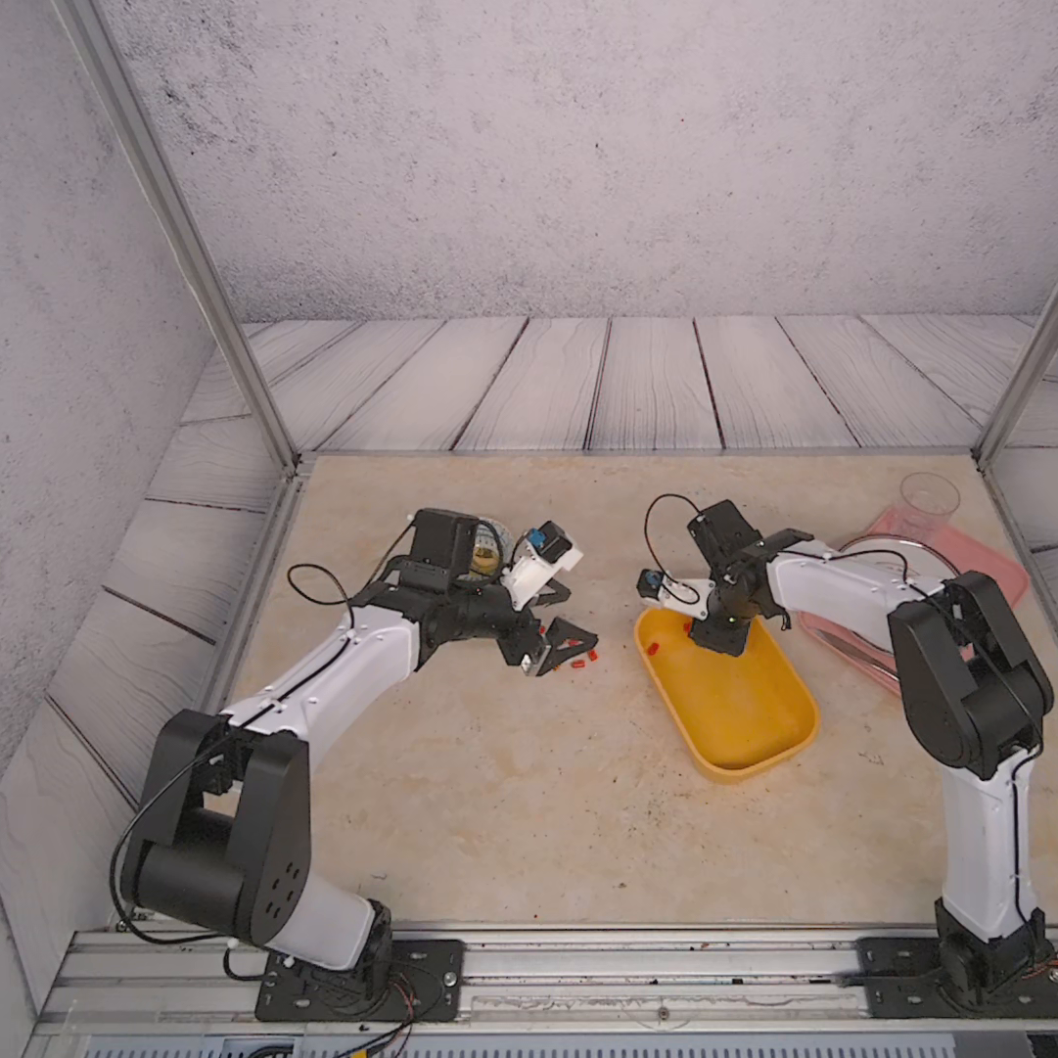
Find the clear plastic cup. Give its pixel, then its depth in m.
(929, 505), 1.104 m
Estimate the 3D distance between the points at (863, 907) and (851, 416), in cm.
73.8
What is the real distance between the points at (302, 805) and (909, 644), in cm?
43.1
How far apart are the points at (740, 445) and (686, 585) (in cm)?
44.0
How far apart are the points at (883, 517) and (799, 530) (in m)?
0.427
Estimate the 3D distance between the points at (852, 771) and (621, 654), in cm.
31.9
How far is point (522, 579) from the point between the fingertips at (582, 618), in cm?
11.1
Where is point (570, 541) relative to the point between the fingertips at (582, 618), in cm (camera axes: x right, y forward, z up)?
-1.2, -7.9, 9.1
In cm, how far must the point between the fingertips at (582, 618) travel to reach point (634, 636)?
12.4
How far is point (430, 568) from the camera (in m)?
0.704
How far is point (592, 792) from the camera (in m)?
0.878
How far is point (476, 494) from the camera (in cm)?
119.1
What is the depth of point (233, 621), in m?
1.086
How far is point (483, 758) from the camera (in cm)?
90.5
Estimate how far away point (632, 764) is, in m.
0.899
